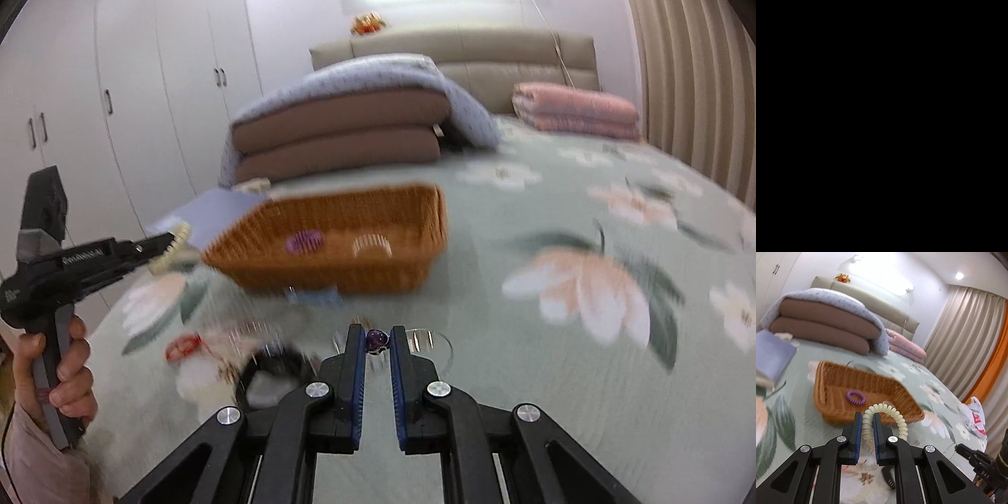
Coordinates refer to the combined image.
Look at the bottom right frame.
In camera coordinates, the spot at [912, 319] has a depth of 1.933 m.
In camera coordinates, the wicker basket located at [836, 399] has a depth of 0.275 m.
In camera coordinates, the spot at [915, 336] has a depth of 2.283 m.
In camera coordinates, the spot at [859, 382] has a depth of 0.365 m.
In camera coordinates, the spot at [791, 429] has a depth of 0.160 m.
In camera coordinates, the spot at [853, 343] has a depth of 0.666 m.
